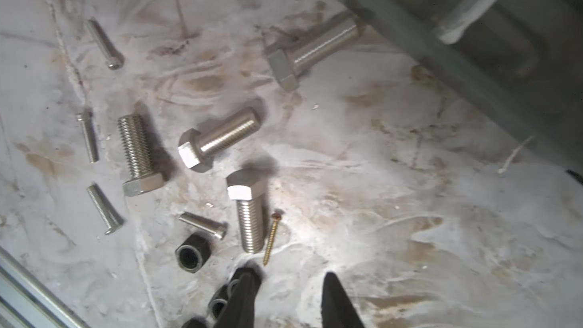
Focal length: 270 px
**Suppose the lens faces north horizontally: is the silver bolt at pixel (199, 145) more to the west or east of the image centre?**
west

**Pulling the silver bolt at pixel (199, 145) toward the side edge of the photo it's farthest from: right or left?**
right

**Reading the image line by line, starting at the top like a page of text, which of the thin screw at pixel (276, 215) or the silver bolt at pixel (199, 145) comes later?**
the thin screw

